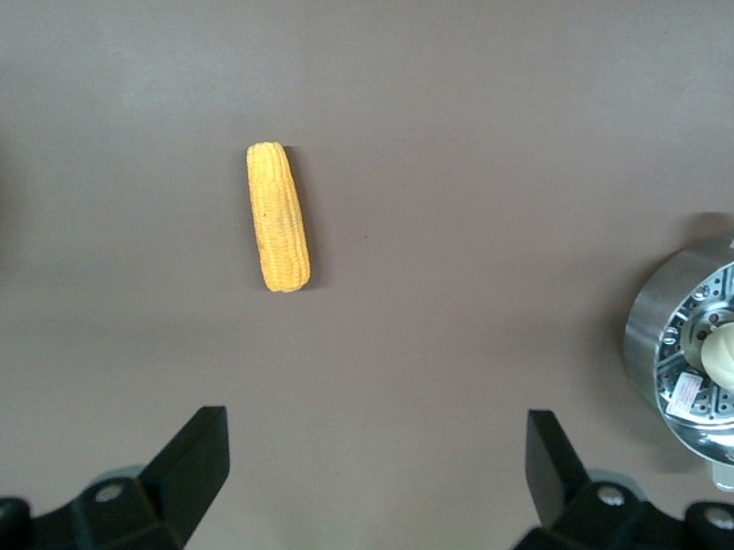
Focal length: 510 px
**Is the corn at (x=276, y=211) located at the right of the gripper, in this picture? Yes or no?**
no

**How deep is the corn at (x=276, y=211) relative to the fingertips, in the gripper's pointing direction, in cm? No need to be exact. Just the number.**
35

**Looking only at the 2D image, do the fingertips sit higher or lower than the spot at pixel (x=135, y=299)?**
lower

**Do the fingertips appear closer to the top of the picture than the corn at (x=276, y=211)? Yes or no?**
no

